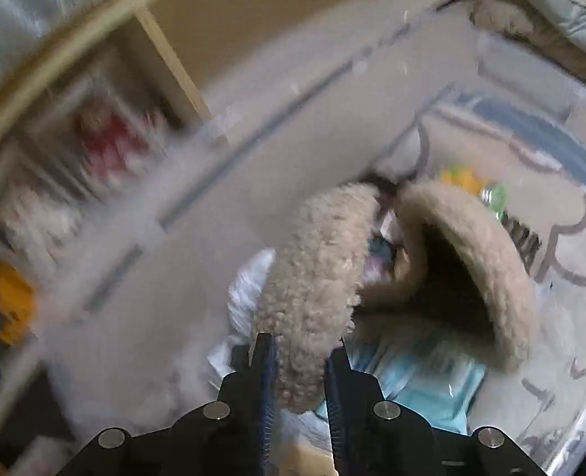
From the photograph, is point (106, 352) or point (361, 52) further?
point (361, 52)

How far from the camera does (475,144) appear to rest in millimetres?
378

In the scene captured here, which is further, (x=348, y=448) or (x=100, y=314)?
(x=100, y=314)

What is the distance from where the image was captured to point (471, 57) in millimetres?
499

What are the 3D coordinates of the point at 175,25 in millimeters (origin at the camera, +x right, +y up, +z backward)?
(-224, 406, -536)

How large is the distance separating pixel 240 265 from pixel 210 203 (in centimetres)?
12.1

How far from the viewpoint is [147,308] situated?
0.409 m

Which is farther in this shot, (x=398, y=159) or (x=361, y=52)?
(x=361, y=52)

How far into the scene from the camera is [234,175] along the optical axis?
0.491 m

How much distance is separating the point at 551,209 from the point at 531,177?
1.83 inches

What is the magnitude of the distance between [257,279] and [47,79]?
308 mm

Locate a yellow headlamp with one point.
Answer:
[459,178]

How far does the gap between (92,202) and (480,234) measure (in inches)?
21.34

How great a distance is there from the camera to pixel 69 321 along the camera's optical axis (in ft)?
1.421

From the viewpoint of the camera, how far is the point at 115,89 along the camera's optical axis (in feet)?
1.237

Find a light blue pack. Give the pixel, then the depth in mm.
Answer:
(431, 376), 202 mm

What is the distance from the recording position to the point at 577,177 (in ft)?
1.055

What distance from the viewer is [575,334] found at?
0.833ft

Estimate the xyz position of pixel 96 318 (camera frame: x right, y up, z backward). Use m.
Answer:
(-0.290, -0.113, -0.435)
